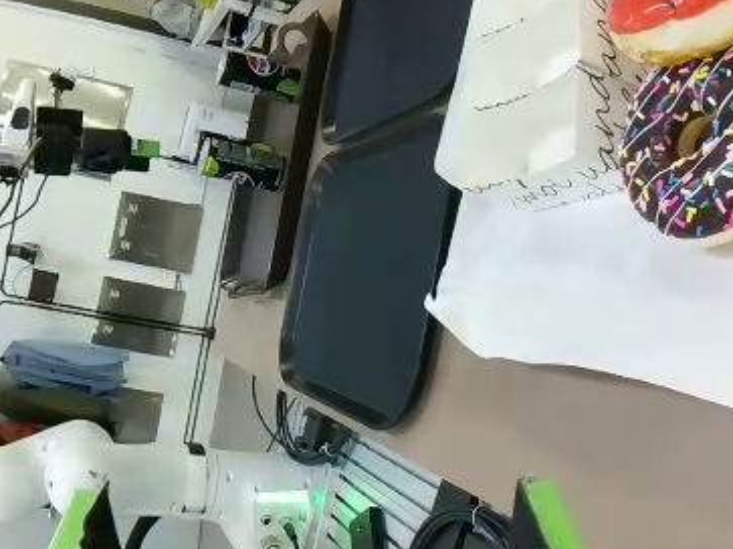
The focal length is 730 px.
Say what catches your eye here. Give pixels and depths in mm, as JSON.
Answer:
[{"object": "donuts", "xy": [711, 140], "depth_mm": 276}]

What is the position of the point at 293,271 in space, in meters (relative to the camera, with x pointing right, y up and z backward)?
(-0.084, 0.004, -0.842)

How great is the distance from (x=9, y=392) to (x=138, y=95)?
6.371 ft

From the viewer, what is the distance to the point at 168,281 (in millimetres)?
4369

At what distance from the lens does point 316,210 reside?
82.6 cm

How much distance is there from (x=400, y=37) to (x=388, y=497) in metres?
0.531

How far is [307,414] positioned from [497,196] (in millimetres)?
715

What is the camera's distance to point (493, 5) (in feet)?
1.469

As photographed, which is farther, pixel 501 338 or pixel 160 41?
pixel 160 41

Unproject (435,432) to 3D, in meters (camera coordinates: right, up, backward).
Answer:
(0.050, -0.113, -0.515)

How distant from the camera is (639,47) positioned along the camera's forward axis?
0.297 meters

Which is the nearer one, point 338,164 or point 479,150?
point 479,150

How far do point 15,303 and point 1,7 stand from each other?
5.838 ft

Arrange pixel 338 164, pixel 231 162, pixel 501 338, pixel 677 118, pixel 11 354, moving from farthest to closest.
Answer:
pixel 11 354 → pixel 231 162 → pixel 338 164 → pixel 501 338 → pixel 677 118

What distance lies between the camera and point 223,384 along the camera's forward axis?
452.4cm

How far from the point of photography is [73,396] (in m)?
4.143

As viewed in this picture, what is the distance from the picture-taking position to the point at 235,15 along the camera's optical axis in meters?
3.361

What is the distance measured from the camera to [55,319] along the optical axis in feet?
13.511
